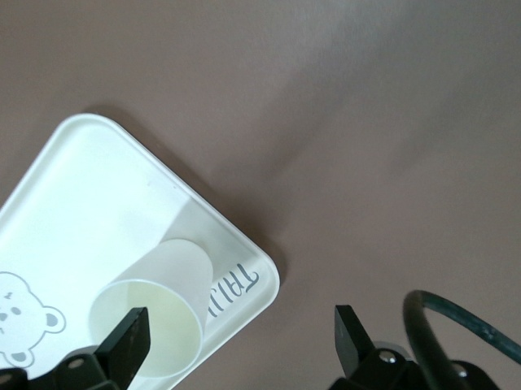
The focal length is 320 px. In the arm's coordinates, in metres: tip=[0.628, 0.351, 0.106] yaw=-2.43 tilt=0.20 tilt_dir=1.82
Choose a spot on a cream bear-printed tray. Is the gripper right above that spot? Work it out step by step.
Cream bear-printed tray: at (96, 201)
Where the gripper would land: (259, 230)
Error right in the picture ≈ -0.137 m
Error up in the picture ≈ 0.026 m
Picture right, in the arm's axes = (cos(yaw), sin(yaw)) = (cos(-2.43), sin(-2.43)) = (-0.757, -0.653)
Picture up, in the arm's axes = (-sin(yaw), cos(yaw)) = (0.653, -0.757)
Move = error right × picture right + error up × picture up = -0.137 × (-0.757, -0.653) + 0.026 × (0.653, -0.757) = (0.121, 0.070) m
New position = tip + move = (0.628, 0.351) + (0.121, 0.070) = (0.749, 0.421) m
Distance to move = √(0.121² + 0.070²) = 0.140 m
Lined up (within 0.02 m)? 0.140 ≥ 0.02, so no
